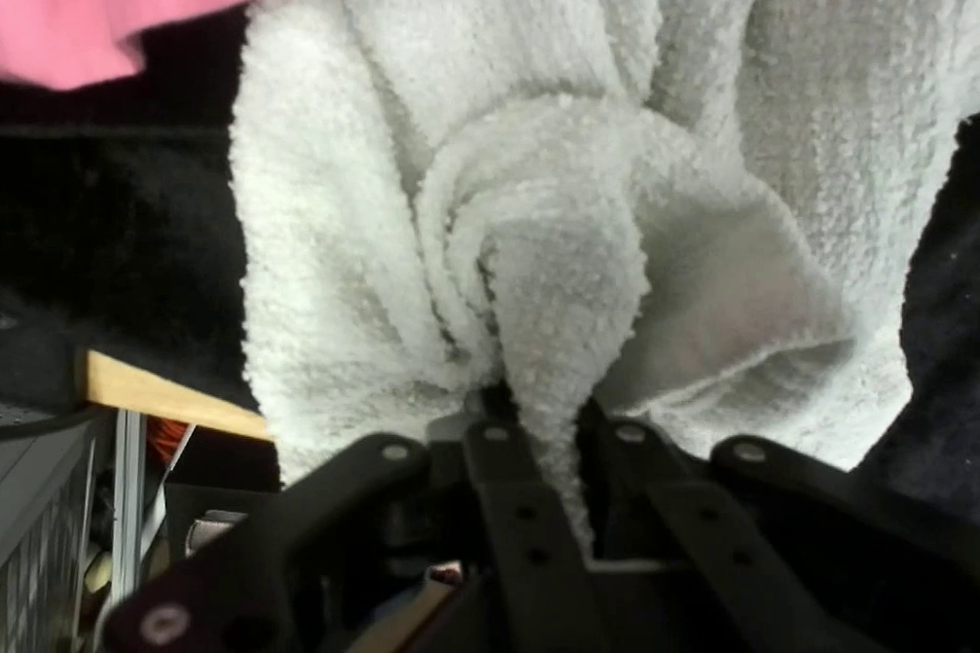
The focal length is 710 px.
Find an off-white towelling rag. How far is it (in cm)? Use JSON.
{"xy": [526, 197], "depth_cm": 12.9}
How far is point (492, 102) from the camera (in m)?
0.138
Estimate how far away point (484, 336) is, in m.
0.144
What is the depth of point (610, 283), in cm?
13.1
